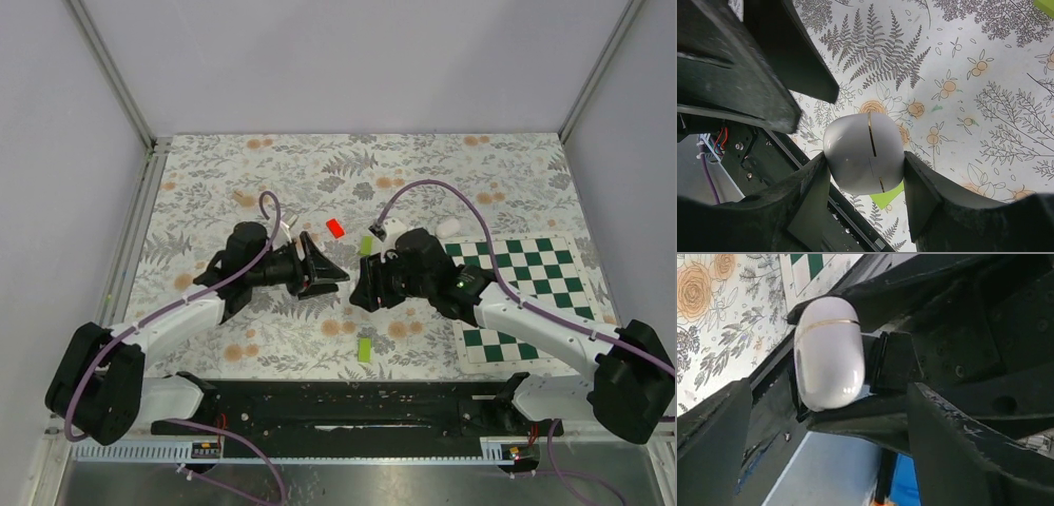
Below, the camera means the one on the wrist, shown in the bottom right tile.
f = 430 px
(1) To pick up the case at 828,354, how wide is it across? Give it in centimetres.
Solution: 3 cm
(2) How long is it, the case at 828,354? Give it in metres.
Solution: 0.04 m
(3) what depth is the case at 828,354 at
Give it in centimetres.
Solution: 16 cm
